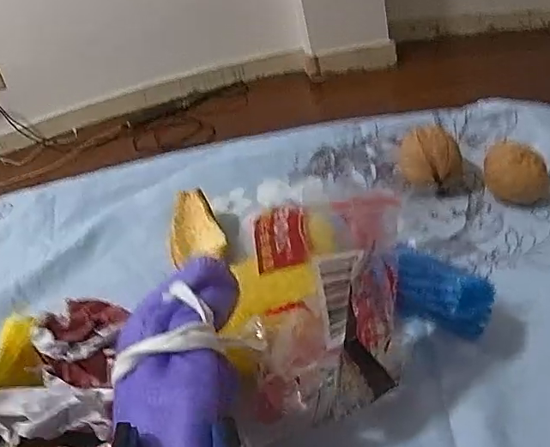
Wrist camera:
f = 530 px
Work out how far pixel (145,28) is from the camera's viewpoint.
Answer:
Approx. 161 cm
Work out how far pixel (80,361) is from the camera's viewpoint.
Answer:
Approx. 19 cm
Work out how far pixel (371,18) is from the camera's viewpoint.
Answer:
Approx. 163 cm
